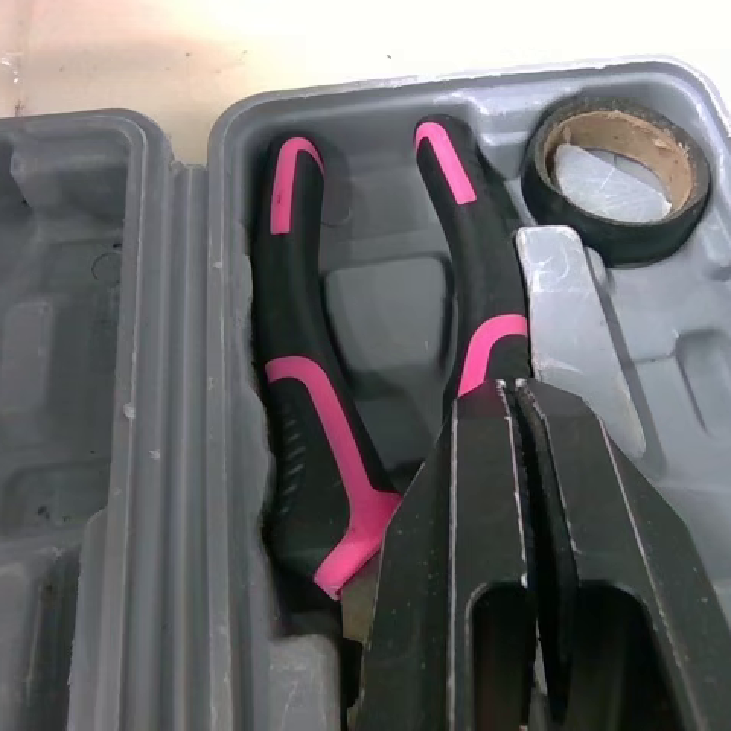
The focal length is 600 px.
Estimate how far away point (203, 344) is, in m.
0.103
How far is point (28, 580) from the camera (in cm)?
9.5
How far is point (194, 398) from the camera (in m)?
0.098
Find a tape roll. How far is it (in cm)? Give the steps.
Location: (623, 128)
Edge pixels: (537, 131), (693, 226)
Size in the image = sqrt((693 - 537)^2 + (226 - 131)^2) = 183 px
Physical size ≈ 4.0 cm
Distance = focal length * physical size / size in the image = 600 * 4.0 / 183 = 13.1 cm
